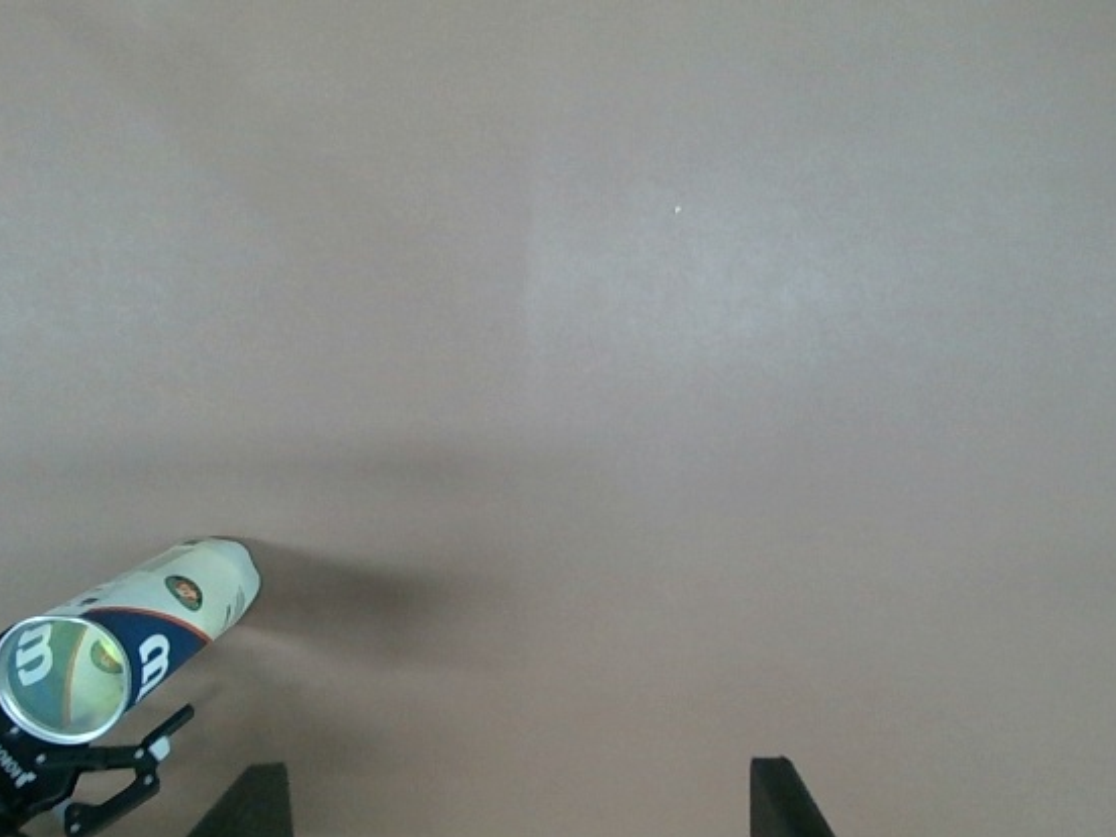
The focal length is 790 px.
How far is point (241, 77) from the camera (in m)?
0.572
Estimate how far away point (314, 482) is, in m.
0.623
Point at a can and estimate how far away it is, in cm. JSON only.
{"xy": [75, 666], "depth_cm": 48.1}
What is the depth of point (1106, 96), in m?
0.574
